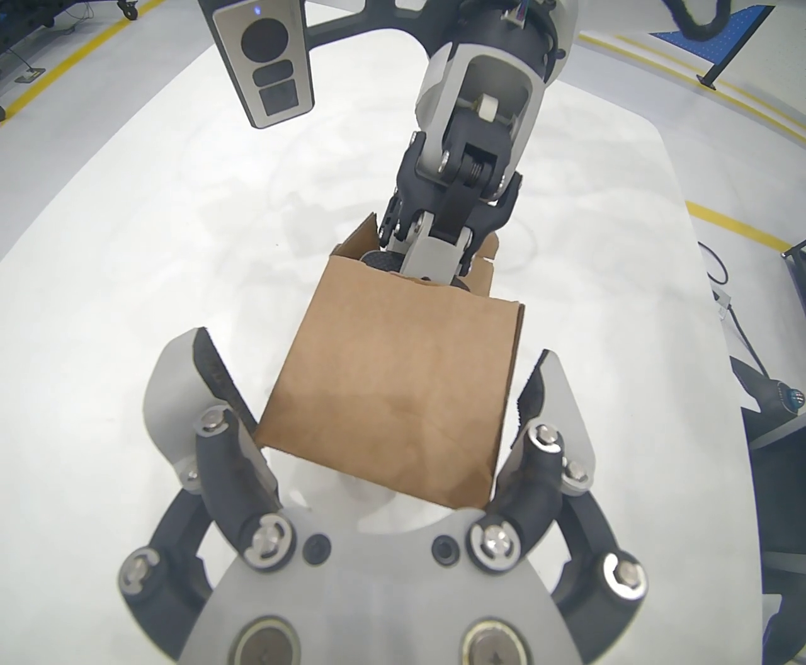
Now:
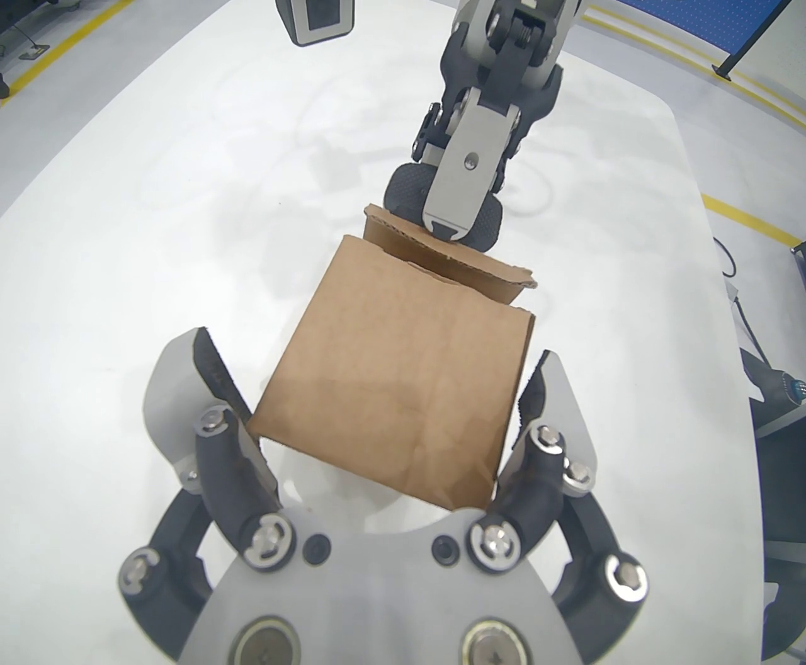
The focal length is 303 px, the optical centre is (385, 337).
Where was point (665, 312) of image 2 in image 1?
[658, 338]
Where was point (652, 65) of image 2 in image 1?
[638, 78]
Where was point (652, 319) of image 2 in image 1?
[645, 346]
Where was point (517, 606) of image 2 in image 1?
on the gripper
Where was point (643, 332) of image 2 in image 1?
[637, 360]
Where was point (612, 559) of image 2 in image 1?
on the gripper
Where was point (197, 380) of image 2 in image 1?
on the gripper
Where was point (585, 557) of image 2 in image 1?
on the gripper
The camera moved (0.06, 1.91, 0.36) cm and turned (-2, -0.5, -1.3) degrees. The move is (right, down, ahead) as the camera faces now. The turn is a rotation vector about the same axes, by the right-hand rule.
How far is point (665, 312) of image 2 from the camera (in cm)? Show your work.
Match in image 1: (658, 338)
Lens distortion: too large to triangulate
Estimated depth ≈ 24.3 cm
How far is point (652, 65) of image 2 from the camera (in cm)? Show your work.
Match in image 1: (638, 78)
Lens distortion: too large to triangulate
Estimated depth ≈ 172.7 cm
